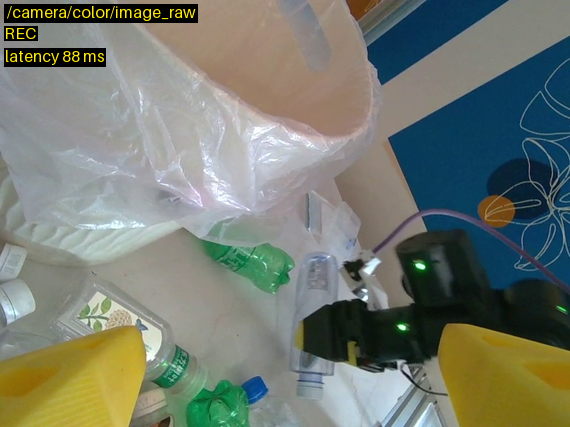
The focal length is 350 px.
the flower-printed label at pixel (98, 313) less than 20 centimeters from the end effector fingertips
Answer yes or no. No.
